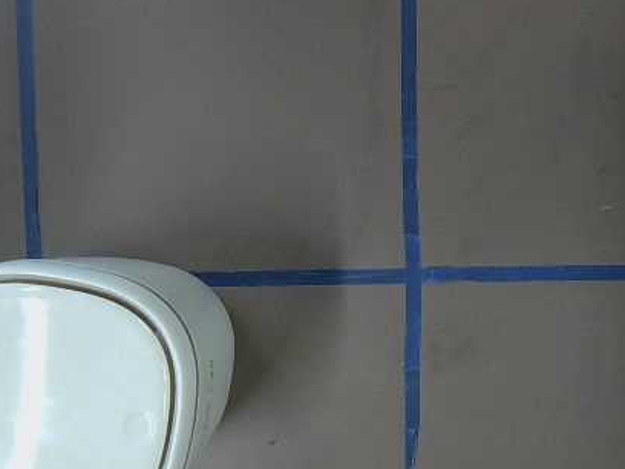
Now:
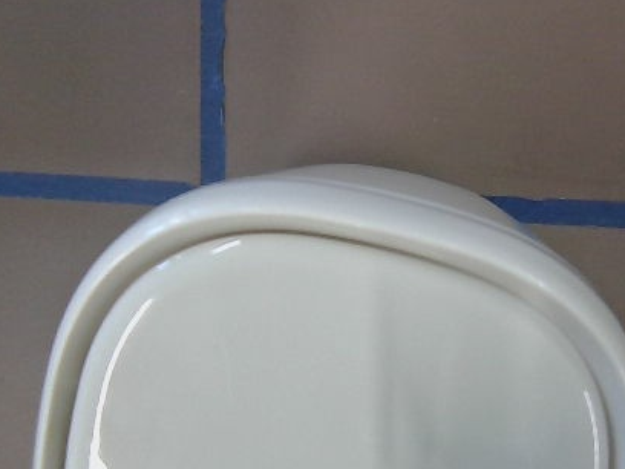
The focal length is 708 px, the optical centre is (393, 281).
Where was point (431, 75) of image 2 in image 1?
[160, 205]
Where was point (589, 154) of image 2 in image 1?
[255, 244]
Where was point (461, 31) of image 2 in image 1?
[175, 179]
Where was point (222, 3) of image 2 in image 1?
[35, 171]
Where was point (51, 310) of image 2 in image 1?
out of view
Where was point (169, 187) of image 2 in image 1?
hidden
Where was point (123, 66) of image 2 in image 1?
out of view
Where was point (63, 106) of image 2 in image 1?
out of view
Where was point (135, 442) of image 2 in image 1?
out of view
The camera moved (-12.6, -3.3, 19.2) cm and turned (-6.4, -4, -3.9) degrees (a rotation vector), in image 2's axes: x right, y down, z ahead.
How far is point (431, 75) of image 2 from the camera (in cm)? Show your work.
Match in image 1: (160, 205)
Lens distortion: small
Without the rotation = (160, 205) rotated by (6.4, 4, 3.9) degrees = (218, 112)
Shift in x = 218 - 431 = -213 px
Pixels from centre = 218 - 393 = -175 px
Depth = (focal length * move right - pixels from centre * move ahead) / shift = (708 * (-12.6) - (-175) * 19.2) / (-213) = (-8920.8 - (-3360)) / (-213) = -5560.8 / (-213) = 26.1 cm
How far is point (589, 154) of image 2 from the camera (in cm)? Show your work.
Match in image 1: (255, 244)
Lens distortion: small
Without the rotation = (255, 244) rotated by (6.4, 4, 3.9) degrees = (310, 157)
Shift in x = 310 - 589 = -279 px
Pixels from centre = 310 - 393 = -83 px
Depth = (focal length * move right - pixels from centre * move ahead) / shift = (708 * (-12.6) - (-83) * 19.2) / (-279) = (-8920.8 - (-1593.6)) / (-279) = -7327.2 / (-279) = 26.3 cm
